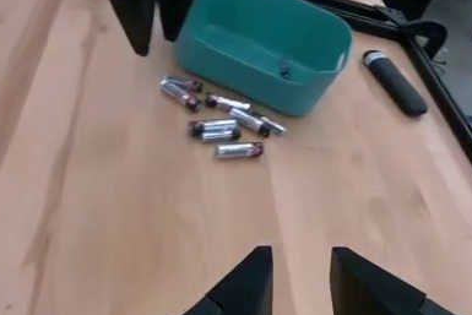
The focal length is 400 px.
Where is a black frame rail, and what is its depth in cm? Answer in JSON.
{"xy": [376, 21], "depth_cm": 69.7}
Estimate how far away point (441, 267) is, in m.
0.401
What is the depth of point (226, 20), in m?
0.539
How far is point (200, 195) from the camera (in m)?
0.362
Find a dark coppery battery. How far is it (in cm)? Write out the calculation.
Location: (234, 150)
Opposite edges: (216, 151), (262, 149)
Apparent span = √((262 - 216)² + (151 - 149)²) = 46 px
Physical span ≈ 4.9 cm
Distance from the camera = focal length · physical span / apparent span = 400 · 4.9 / 46 = 42.6 cm
